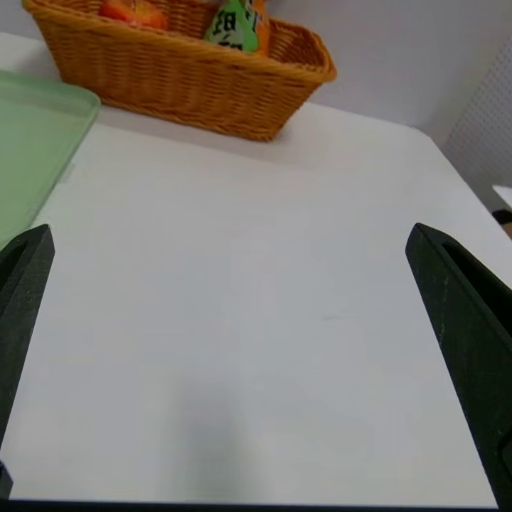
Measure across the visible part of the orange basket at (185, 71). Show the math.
Physical span ~ 25.3 cm
Edge pixels: (37, 24), (313, 91)
Span in the image = sqrt((313 - 37)**2 + (91 - 24)**2) = 284 px
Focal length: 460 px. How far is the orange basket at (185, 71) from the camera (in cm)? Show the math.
Distance = focal length * physical span / span in the image = 460 * 25.3 / 284 = 41.0 cm
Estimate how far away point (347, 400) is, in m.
0.239
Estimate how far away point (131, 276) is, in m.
0.280
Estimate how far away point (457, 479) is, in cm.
21.6
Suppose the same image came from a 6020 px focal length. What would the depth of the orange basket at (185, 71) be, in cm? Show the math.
Distance = focal length * physical span / span in the image = 6020 * 25.3 / 284 = 536.3 cm
